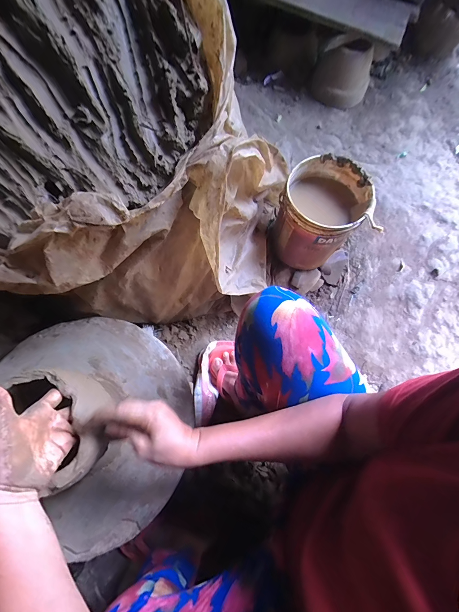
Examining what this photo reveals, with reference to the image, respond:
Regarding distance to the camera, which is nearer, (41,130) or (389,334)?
(41,130)

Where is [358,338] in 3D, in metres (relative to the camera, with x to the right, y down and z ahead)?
(0.350, 0.087, 0.767)

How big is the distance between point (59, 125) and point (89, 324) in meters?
0.31

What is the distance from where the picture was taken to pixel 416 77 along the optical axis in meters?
0.91

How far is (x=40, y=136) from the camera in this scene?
354 mm

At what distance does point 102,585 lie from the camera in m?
0.62

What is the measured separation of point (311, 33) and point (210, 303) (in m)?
0.80

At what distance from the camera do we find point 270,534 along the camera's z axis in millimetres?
391

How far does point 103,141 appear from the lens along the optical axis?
0.36 metres

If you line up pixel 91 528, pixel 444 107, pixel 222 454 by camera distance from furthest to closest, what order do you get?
pixel 444 107
pixel 91 528
pixel 222 454

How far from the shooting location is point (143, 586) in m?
0.41

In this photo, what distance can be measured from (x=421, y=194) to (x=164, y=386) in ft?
2.78

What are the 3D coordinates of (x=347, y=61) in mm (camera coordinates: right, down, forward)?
(307, -635, 734)

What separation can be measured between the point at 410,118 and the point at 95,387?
1142 millimetres

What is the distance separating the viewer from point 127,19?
353 mm

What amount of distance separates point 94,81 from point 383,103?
0.94 metres

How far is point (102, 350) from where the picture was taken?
19.79 inches

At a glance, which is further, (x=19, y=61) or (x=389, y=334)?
(x=389, y=334)

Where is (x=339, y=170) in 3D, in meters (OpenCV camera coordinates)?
(0.230, -0.284, 0.594)

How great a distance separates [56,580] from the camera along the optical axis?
23.3cm

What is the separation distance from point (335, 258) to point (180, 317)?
1.393ft

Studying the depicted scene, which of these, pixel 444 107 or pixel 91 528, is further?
pixel 444 107

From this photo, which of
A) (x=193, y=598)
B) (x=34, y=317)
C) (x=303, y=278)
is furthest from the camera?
(x=303, y=278)
